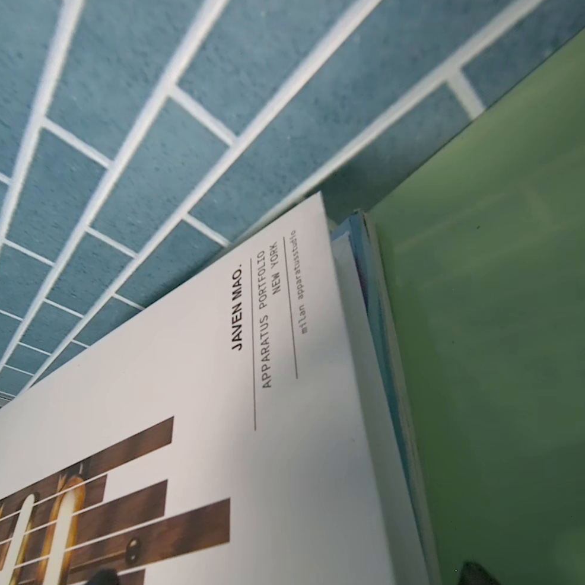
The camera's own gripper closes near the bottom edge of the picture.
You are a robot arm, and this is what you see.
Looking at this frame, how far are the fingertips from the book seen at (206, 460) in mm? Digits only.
63
